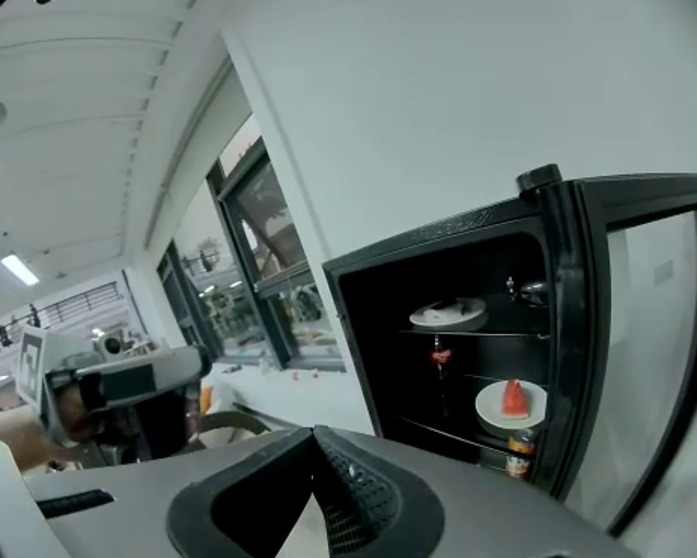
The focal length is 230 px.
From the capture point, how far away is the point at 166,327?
2812 mm

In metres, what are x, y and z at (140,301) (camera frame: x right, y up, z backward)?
(-3.549, -0.264, -2.946)

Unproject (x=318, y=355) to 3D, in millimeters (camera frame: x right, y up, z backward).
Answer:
(-222, -582, -1641)

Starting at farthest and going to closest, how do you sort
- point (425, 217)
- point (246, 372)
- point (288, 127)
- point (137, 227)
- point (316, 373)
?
point (137, 227) → point (246, 372) → point (316, 373) → point (288, 127) → point (425, 217)

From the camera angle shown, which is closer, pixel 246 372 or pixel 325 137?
pixel 325 137

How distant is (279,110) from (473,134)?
0.717 m

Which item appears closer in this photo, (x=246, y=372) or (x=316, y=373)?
(x=316, y=373)

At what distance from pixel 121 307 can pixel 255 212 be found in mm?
3657

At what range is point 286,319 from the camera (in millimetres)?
1705

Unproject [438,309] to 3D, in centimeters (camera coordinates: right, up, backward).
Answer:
(17.9, -5.6, -43.9)

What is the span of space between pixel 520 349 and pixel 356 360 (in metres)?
0.346

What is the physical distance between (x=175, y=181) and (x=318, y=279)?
2.015 metres

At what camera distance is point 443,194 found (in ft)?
1.940

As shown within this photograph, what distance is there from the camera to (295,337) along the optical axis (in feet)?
5.716

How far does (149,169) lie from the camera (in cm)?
168.3

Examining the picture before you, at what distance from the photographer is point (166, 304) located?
2.882 m

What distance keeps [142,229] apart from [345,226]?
3.338 meters

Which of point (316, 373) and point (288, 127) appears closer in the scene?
point (288, 127)

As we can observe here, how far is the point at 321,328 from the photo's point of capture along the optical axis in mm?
1583

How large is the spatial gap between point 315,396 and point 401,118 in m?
1.259

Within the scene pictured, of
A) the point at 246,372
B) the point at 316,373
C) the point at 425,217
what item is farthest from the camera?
the point at 246,372

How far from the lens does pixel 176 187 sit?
70.42 inches

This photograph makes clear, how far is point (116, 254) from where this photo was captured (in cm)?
266.0
